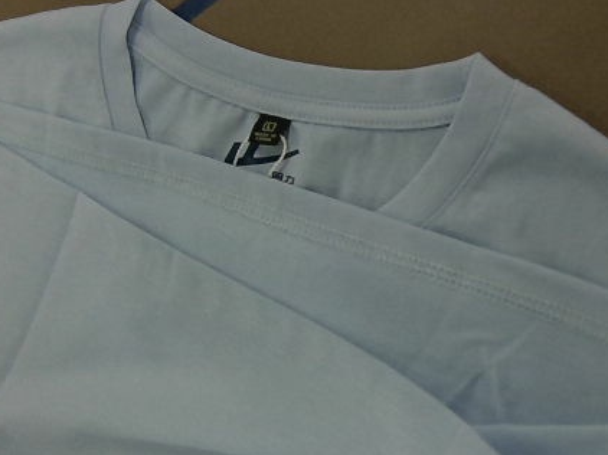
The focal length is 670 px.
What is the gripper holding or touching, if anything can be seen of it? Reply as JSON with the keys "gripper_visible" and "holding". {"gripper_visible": false, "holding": null}
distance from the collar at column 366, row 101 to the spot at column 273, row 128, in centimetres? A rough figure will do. 4 cm
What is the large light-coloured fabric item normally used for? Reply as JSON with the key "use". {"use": "worn as clothing on the upper body"}
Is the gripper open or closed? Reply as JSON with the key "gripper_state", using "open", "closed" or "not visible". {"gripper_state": "not visible"}
